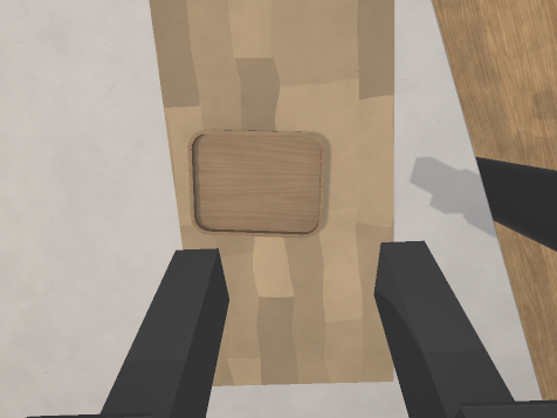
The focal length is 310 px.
Prompt: Compute the distance between the fingertips and the tray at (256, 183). Measure in inches. Digits only.
Response: 9.2

Prompt: if the hand moves 5 inches straight ahead, does it still fall short of the spot at (461, 204)
Response: yes

Prompt: Along the gripper's pointing direction, would the spot at (286, 370) lie beyond a 7 inches advance?
Response: no

